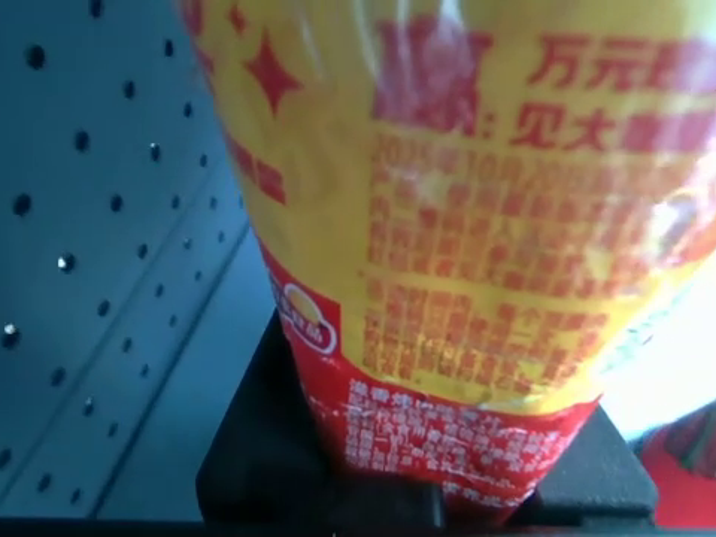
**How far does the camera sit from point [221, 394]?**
Around 21.2 centimetres

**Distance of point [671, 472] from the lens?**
Around 18.9 centimetres

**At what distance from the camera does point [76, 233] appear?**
Around 13.2 centimetres

